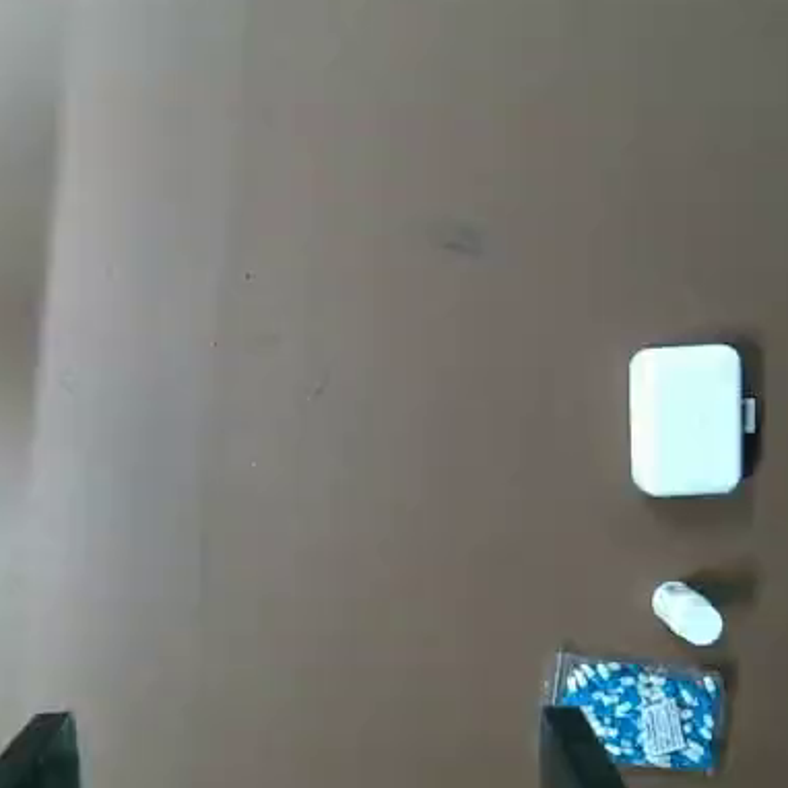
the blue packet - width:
8.4 cm
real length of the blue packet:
13.6 cm
